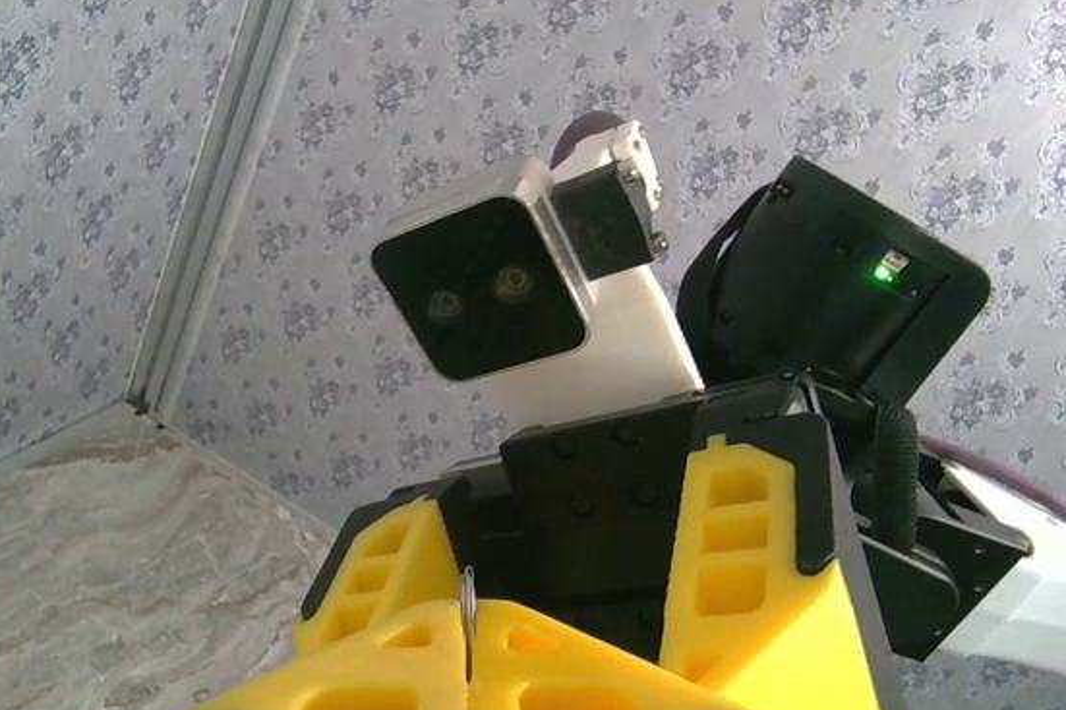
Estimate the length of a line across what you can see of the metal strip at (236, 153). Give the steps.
Physical size ≈ 5.3 cm
Endpoints: (203, 141), (256, 160)
Apparent size = √((256 - 203)² + (160 - 141)²) = 56 px
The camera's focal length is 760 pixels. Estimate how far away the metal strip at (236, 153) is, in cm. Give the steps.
Depth = focal length × physical size / apparent size = 760 × 5.3 / 56 = 71.9 cm
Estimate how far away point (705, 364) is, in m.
0.238
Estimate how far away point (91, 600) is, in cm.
60.5
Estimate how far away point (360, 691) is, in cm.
7.1
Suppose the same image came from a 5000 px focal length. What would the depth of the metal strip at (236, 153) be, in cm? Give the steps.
Depth = focal length × physical size / apparent size = 5000 × 5.3 / 56 = 473.2 cm
